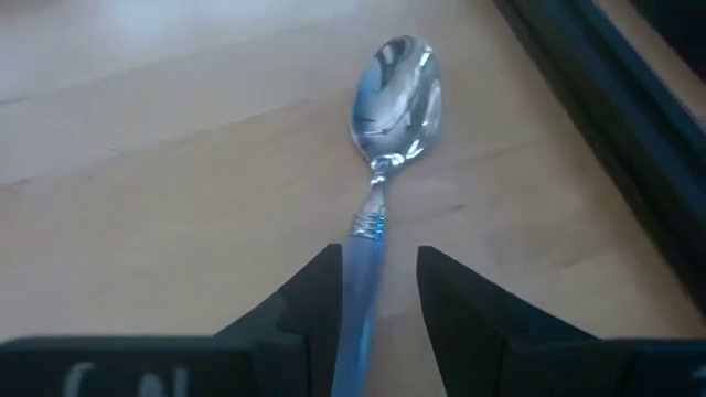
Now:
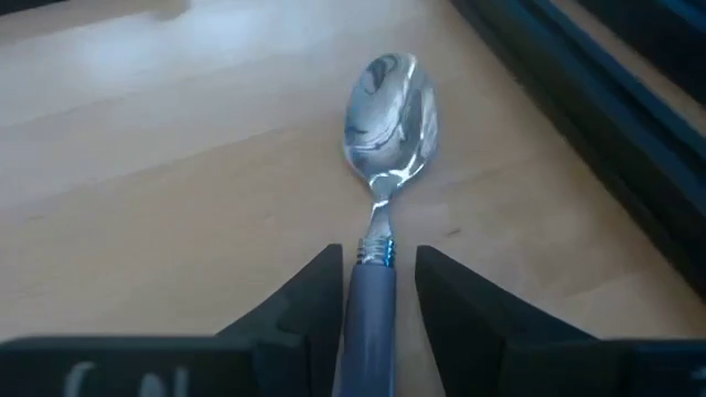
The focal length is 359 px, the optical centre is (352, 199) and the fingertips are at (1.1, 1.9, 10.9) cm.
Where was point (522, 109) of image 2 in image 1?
[535, 91]
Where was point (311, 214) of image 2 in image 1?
[316, 189]
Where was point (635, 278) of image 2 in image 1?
[623, 255]
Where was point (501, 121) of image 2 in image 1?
[512, 102]
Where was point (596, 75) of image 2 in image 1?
[608, 65]
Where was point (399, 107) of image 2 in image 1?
[408, 96]
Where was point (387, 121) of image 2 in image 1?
[395, 109]
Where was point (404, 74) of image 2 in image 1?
[416, 62]
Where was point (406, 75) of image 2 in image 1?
[418, 63]
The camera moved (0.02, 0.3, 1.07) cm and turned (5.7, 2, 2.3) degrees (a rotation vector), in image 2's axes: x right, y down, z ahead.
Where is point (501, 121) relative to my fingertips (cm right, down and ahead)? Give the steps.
Match in image 1: (512, 102)
Lens distortion: small
With the camera's turn undone = (512, 102) rotated by (-5.7, -2, -2.3) degrees = (491, 135)
Shift in y = 135 - 121 = 14 px
Pixels from centre = 135 - 199 = -64 px
Depth = (focal length * move down - pixels from centre * move ahead) / shift = (359 * 0.3 - (-64) * 1.07) / 14 = (107.7 - (-68.48)) / 14 = 176.18 / 14 = 12.6 cm
Right of the camera = (x - centre x) * depth / focal length = (501 - 352) * 12.6 / 359 = 5.2 cm
Down from the camera = (y - centre y) * depth / focal length = (121 - 199) * 12.6 / 359 = -2.7 cm
From the fingertips = (right, down, depth) - fingertips = (5.2, -2.7, 12.6) - (1.1, 1.9, 10.9) = (4.1, -4.6, 1.7) cm
Between the fingers? no
